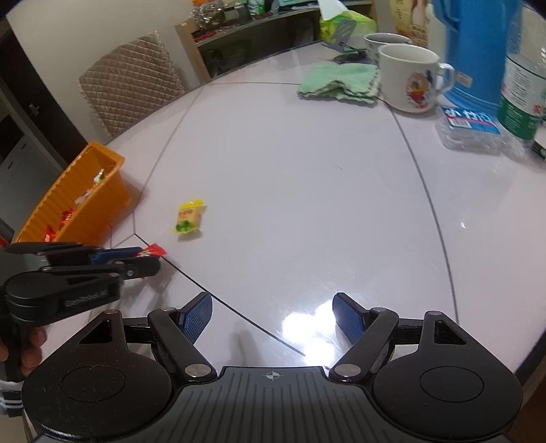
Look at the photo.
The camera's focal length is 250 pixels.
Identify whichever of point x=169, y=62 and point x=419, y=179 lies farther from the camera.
My answer is point x=169, y=62.
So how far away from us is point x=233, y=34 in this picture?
The camera is 1.036 m from point x=233, y=34.
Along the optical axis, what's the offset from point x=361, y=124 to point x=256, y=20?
The gap is 0.462 m.
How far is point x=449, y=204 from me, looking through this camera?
It's about 0.204 m away.
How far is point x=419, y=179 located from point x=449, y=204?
0.043 m
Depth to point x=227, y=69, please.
Somewhere near 1.113 m.
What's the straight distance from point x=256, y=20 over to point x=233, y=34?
Estimated: 0.370 m.
